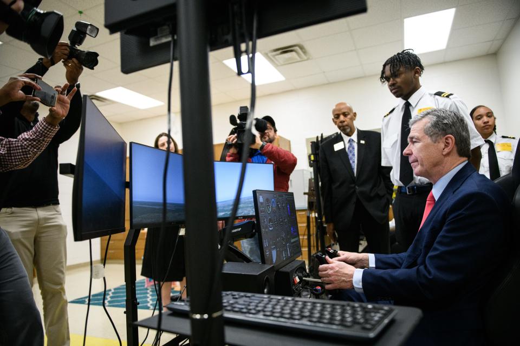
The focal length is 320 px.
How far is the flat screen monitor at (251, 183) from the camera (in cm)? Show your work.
Endpoints: (215, 189), (274, 189)
Real size ≈ 28.1 cm
Size in the image = 274 − 215 = 59 px
Depth = focal length × real size ÷ size in the image = 320 × 28.1 ÷ 59 = 152.4 cm
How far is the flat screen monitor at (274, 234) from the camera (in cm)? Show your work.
Endpoints: (268, 190), (279, 268)
Real size ≈ 28.4 cm
Size in the image = √((279 − 268)² + (268 − 190)²) = 79 px
Depth = focal length × real size ÷ size in the image = 320 × 28.4 ÷ 79 = 115.0 cm
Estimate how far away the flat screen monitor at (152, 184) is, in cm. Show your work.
Endpoints: (152, 146), (153, 226)
Real size ≈ 27.3 cm
Size in the image = √((153 − 152)² + (226 − 146)²) = 80 px
Depth = focal length × real size ÷ size in the image = 320 × 27.3 ÷ 80 = 109.2 cm
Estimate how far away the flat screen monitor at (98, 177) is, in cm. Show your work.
Endpoints: (86, 94), (84, 240)
Real size ≈ 36.4 cm
Size in the image = √((86 − 84)² + (240 − 94)²) = 146 px
Depth = focal length × real size ÷ size in the image = 320 × 36.4 ÷ 146 = 79.8 cm
